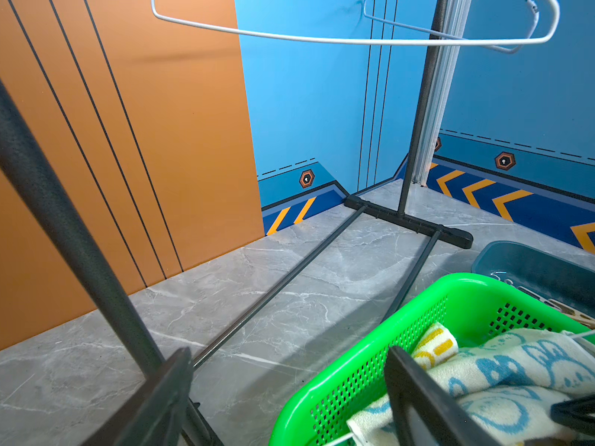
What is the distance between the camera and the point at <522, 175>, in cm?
66.5
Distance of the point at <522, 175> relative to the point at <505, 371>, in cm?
61.2
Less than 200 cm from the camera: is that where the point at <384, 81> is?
Yes.
